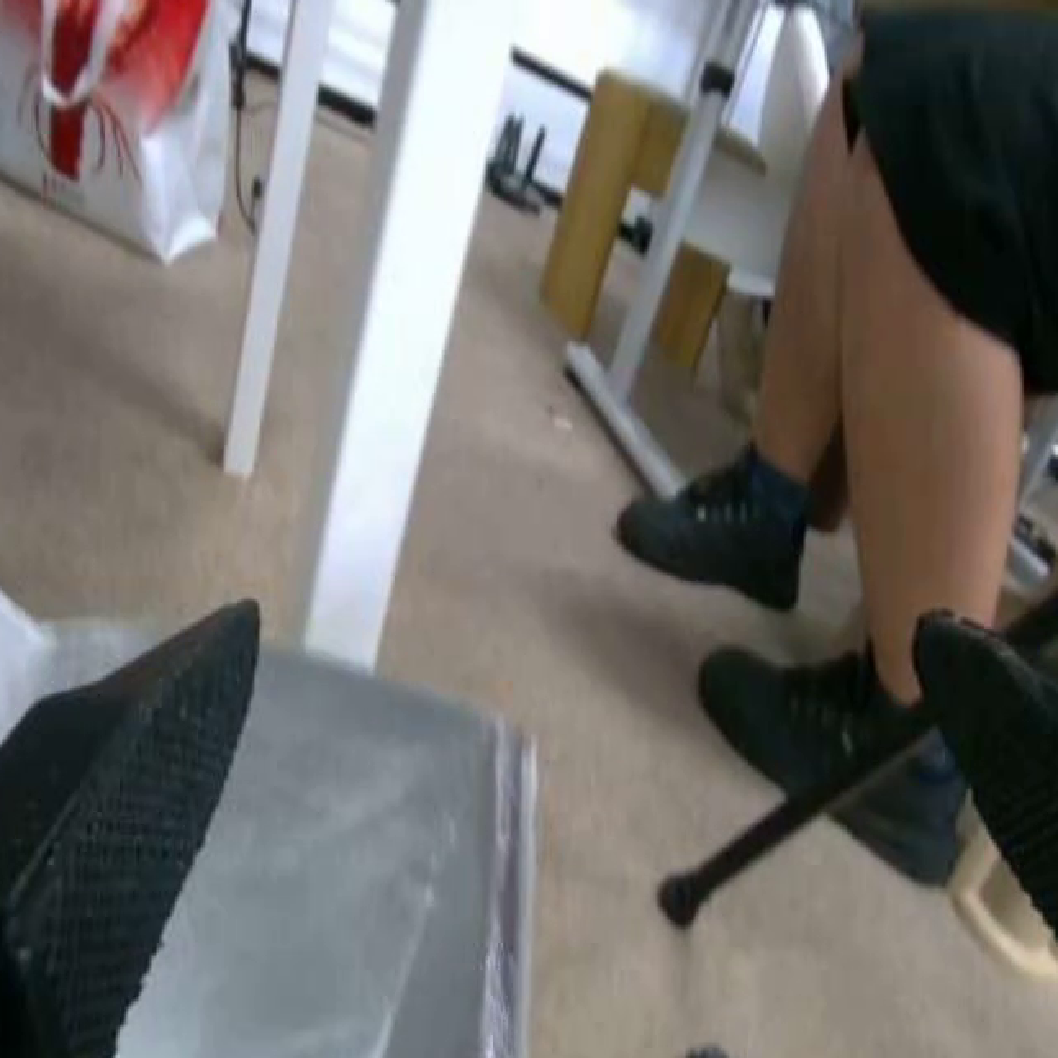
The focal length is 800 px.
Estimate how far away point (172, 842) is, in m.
0.10
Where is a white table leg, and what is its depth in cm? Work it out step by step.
Pixel: (395, 346)
Edge pixels: (347, 315), (447, 335)
Apparent size = √((447 − 347)² + (335 − 315)²) = 102 px
Actual size ≈ 3.6 cm
Distance from the camera = focal length × actual size ÷ apparent size = 800 × 3.6 ÷ 102 = 28.2 cm
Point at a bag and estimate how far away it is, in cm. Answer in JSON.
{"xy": [100, 92], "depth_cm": 109.5}
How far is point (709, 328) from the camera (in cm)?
204.4
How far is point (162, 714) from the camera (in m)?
0.09
